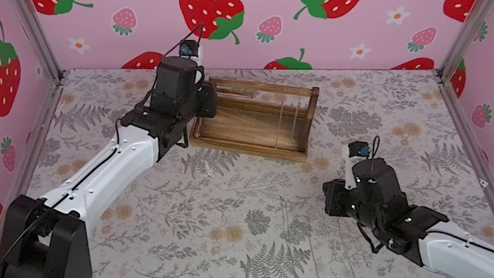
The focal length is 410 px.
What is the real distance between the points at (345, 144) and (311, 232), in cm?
26.9
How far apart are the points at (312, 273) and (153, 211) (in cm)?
37.9
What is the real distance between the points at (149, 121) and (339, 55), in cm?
77.8
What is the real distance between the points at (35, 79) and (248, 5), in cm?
64.7
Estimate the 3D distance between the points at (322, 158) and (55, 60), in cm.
83.0
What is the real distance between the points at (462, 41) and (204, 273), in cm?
94.3
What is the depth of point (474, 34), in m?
1.14
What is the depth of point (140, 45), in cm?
120.4
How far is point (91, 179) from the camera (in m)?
0.52
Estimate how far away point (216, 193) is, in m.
0.99
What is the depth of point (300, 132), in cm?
107.2
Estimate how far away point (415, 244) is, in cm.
60.2
